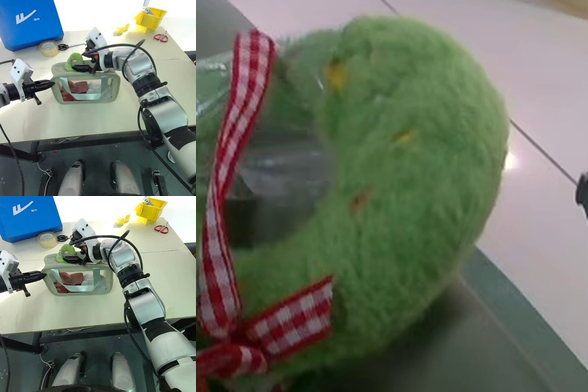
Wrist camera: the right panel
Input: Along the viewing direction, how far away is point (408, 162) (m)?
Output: approximately 0.098 metres
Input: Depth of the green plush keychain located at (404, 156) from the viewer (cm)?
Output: approximately 9.7 centimetres
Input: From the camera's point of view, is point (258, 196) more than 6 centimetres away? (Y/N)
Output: Y
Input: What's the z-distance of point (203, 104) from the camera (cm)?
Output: approximately 10.3 centimetres
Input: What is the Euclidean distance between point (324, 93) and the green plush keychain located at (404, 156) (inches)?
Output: approximately 0.8 inches
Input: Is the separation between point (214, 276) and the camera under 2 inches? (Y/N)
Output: N
